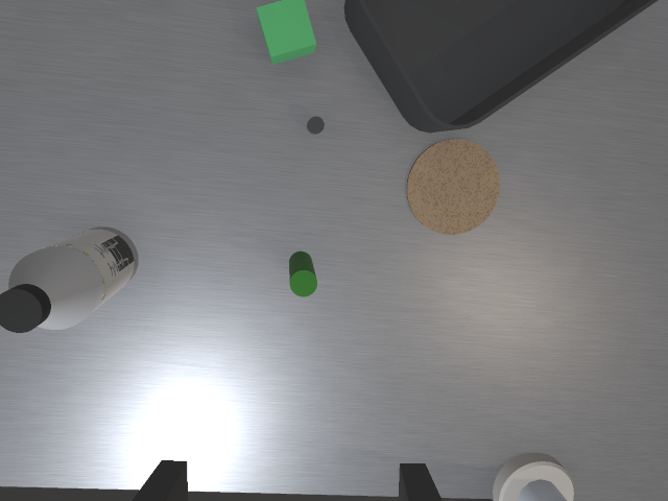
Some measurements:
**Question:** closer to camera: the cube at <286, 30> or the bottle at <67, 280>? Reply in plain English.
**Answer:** The nearer one is the bottle.

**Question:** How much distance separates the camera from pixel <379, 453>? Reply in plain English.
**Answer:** Estimated at 559 mm.

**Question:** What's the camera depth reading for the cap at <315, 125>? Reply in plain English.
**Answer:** 460 mm or so.

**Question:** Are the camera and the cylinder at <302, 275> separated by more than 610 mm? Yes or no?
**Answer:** no

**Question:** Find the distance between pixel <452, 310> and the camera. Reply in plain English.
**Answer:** Close to 535 mm.

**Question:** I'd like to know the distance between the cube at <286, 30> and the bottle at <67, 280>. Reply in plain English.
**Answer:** Close to 265 mm.

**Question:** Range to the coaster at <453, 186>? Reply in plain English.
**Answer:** Roughly 504 mm from the viewpoint.

